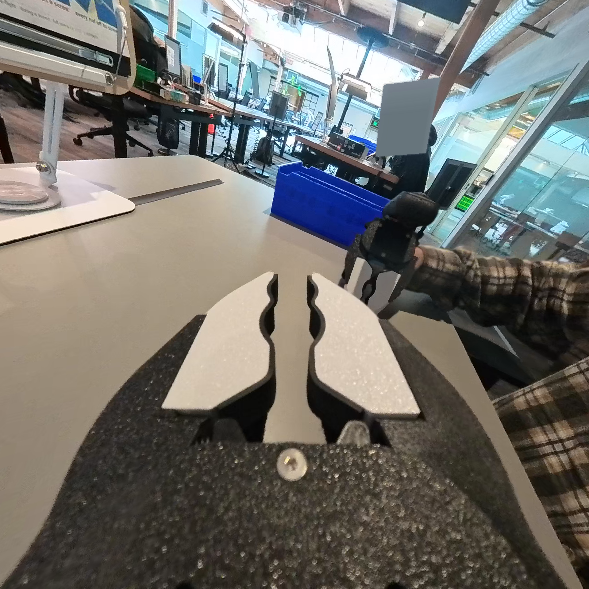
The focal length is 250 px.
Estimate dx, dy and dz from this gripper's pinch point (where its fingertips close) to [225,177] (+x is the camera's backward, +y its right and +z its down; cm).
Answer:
(-55.0, -19.4, -31.8)

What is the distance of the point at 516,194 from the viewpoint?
310.5 centimetres

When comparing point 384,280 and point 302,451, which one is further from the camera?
point 384,280

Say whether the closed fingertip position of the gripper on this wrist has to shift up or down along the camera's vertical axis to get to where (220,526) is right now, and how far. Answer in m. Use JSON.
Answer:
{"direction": "down", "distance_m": 0.049}

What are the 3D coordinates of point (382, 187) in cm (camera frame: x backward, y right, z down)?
(-183.1, 65.1, -79.2)

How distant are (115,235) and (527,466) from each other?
576 mm

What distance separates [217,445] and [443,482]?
45 millimetres

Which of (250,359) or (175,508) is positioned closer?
(175,508)

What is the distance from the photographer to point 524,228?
282.2cm

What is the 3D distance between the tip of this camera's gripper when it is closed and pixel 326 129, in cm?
247.7

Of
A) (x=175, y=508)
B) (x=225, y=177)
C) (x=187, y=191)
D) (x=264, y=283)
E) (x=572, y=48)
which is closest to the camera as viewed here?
(x=175, y=508)

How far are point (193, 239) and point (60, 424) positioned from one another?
282 millimetres

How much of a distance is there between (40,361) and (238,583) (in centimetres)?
22.7

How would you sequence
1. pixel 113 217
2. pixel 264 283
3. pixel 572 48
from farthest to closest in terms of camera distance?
pixel 572 48 > pixel 113 217 > pixel 264 283

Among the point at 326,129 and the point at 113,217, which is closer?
the point at 113,217

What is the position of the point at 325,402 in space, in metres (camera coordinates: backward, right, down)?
(-0.071, 0.009, 0.031)

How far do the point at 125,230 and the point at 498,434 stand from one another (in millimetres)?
523

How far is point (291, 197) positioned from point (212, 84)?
12.814ft

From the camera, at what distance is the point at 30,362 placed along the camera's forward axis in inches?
6.96

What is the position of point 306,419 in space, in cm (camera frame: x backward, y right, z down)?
(-21.3, 1.0, 10.7)

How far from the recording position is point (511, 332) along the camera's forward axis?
40.5 centimetres

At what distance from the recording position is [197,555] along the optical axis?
38 mm

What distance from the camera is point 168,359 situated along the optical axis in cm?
7.6

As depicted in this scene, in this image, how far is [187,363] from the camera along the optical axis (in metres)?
0.075

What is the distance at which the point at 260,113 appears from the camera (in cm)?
386.8

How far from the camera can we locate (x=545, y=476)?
0.888 ft

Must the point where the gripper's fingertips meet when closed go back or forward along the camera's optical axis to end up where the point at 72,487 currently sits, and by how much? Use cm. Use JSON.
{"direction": "back", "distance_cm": 9.5}
